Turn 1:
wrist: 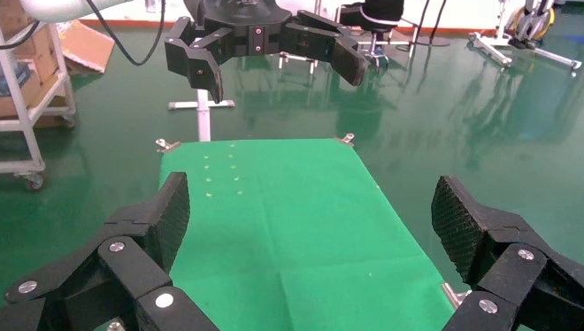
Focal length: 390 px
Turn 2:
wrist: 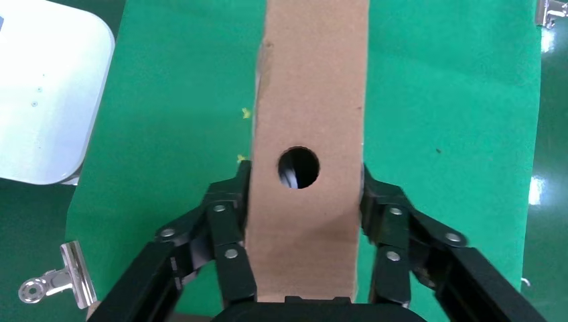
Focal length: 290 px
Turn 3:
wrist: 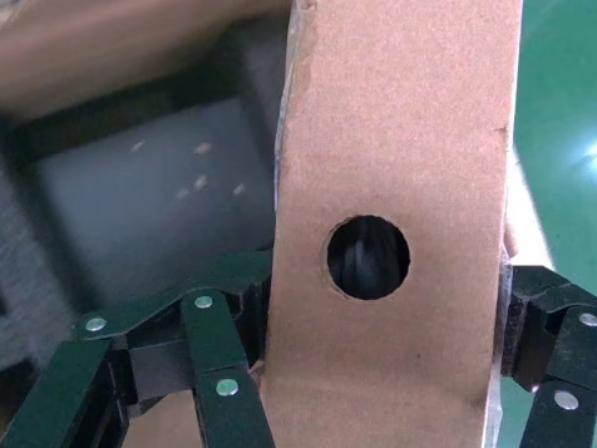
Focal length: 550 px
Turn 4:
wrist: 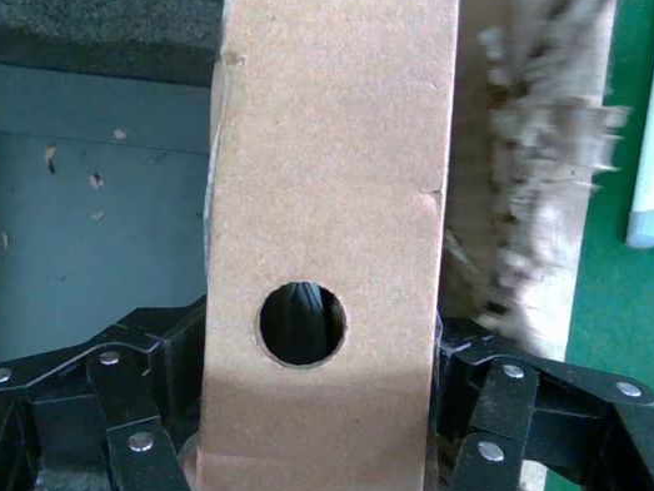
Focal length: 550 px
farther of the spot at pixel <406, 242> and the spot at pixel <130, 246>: spot at pixel <130, 246>
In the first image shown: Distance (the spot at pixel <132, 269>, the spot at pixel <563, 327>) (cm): 11
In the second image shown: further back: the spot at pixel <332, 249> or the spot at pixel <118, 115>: spot at pixel <118, 115>
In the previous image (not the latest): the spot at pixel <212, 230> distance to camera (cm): 57
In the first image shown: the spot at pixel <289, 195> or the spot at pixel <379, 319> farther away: spot at pixel <289, 195>
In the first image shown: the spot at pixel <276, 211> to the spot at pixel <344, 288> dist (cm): 27
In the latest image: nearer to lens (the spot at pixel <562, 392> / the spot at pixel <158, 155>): spot at pixel <562, 392>
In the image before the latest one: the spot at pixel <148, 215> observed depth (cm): 55
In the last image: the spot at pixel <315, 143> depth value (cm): 12
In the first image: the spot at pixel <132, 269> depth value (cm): 9
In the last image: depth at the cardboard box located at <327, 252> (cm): 12
